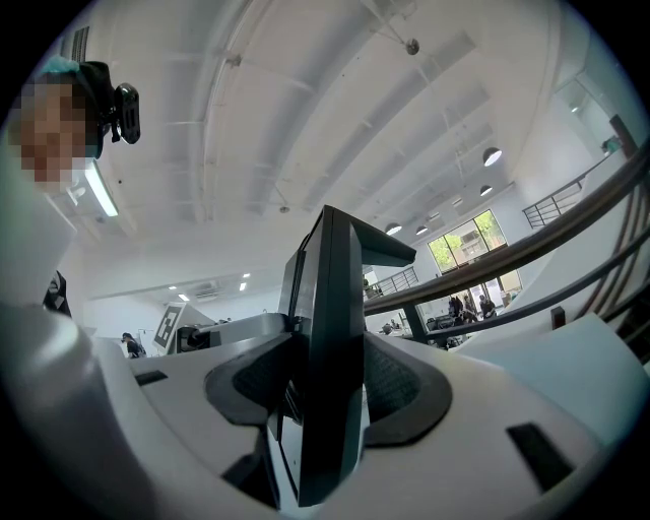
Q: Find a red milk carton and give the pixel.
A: not found
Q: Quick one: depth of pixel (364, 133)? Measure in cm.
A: 264
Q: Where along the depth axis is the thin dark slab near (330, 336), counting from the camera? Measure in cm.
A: 9
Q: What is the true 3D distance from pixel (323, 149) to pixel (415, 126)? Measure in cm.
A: 215
